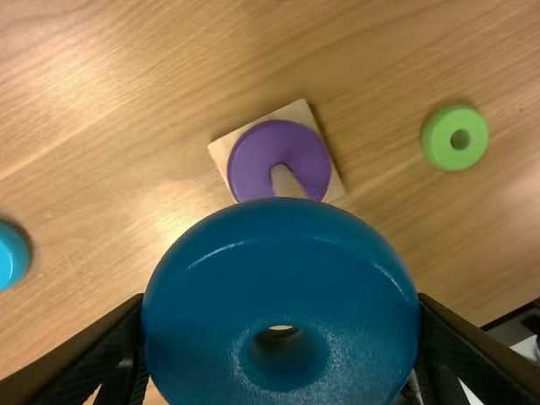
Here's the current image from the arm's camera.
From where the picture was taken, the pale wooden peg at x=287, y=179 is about 21.9 centimetres away.
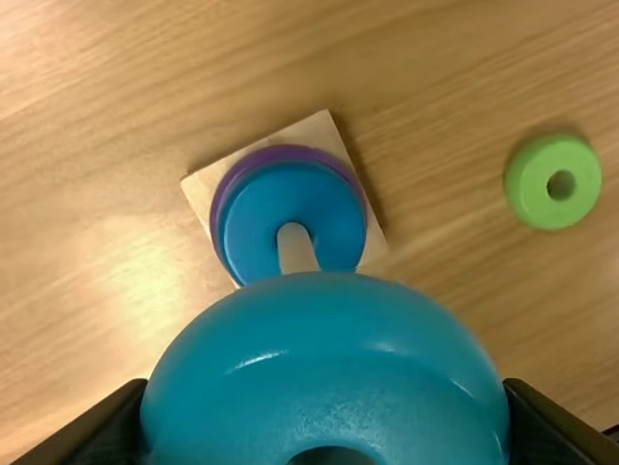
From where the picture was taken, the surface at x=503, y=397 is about 7.9 centimetres away.
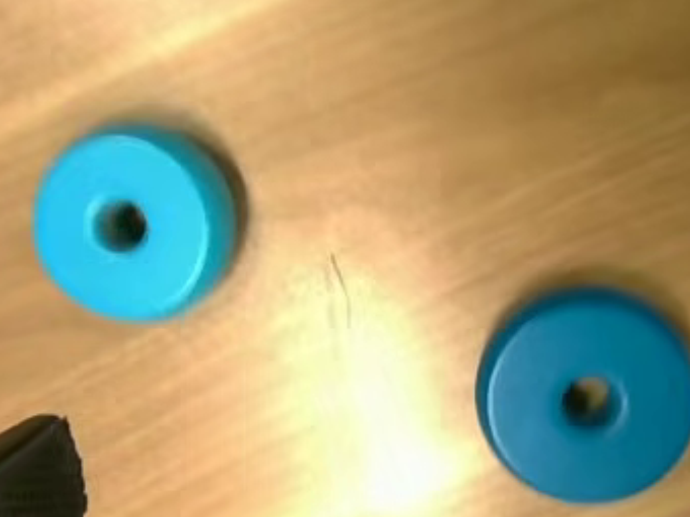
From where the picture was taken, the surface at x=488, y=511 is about 26.7 centimetres away.
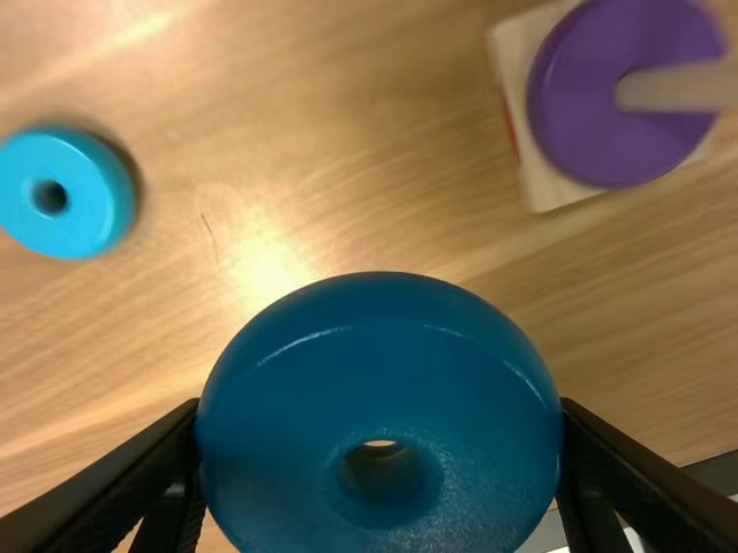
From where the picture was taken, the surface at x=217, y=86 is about 20.8 centimetres away.
